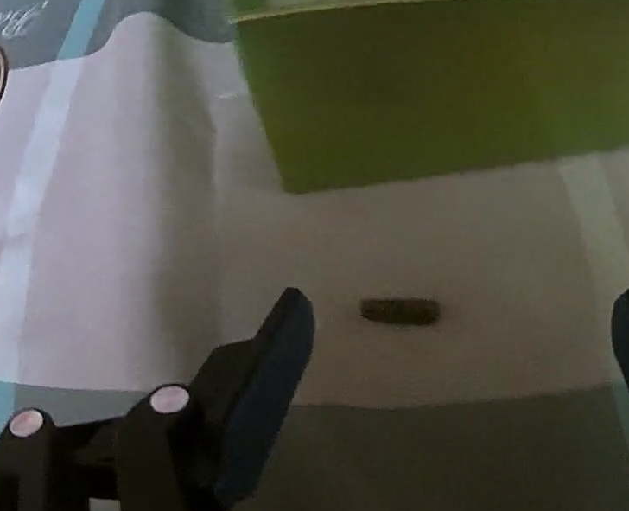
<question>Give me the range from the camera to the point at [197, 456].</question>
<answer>7.9 centimeters</answer>
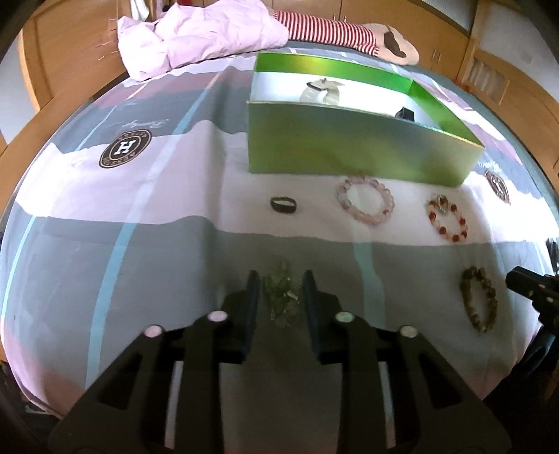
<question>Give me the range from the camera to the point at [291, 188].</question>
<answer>18.7 centimeters</answer>
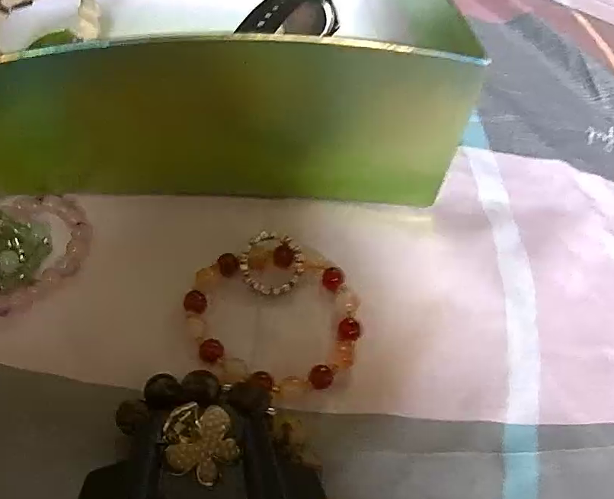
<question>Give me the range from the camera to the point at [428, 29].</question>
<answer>18.4 centimeters</answer>
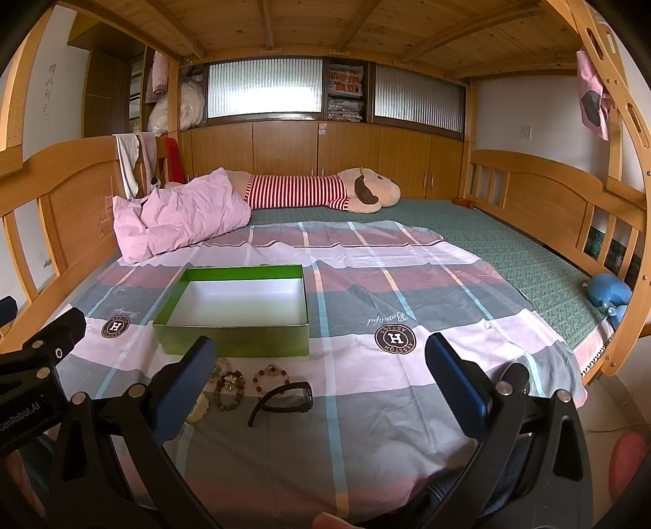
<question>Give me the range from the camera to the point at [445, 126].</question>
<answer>143.2 centimeters</answer>
